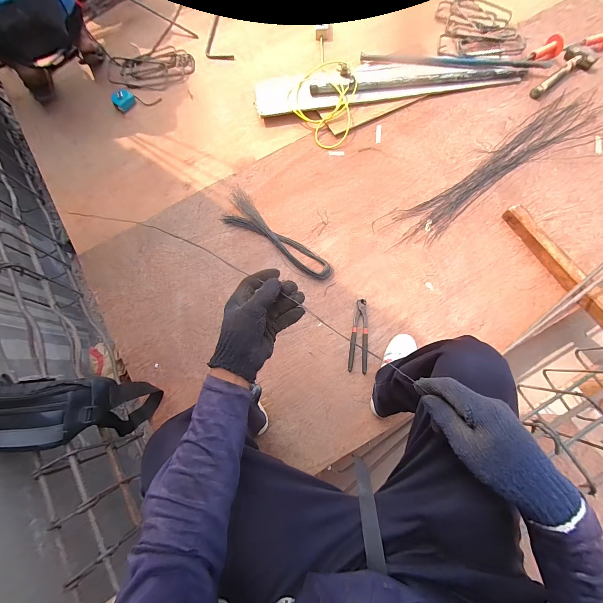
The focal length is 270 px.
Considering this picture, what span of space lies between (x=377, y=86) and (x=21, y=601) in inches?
68.52

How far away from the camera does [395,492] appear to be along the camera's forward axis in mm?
399

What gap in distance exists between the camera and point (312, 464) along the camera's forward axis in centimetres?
76.8

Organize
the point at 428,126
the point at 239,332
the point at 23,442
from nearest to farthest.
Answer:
1. the point at 239,332
2. the point at 23,442
3. the point at 428,126

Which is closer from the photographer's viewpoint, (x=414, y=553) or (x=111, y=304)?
(x=414, y=553)

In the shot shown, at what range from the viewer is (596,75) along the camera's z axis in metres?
1.152

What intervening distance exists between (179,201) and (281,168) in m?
0.408

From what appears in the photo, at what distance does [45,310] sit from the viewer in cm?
87.9

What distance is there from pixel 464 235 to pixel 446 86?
67.5 cm

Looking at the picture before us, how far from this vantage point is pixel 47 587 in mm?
511

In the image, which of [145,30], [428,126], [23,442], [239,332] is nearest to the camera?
[239,332]

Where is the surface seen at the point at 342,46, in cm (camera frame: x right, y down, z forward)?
(18.8, -116.4, 124.2)

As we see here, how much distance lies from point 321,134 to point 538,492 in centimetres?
118.6

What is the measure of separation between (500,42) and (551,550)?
1784mm

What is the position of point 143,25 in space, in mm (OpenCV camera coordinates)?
(-798, -1388, 1371)

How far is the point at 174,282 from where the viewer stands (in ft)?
3.049

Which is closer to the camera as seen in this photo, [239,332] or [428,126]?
[239,332]

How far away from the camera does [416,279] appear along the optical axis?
89.4 cm

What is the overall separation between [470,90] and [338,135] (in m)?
0.605

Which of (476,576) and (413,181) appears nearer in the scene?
(476,576)

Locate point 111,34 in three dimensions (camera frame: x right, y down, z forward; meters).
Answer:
(-0.954, -1.342, 1.367)

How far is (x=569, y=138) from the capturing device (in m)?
1.048

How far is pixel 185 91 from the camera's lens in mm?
1207
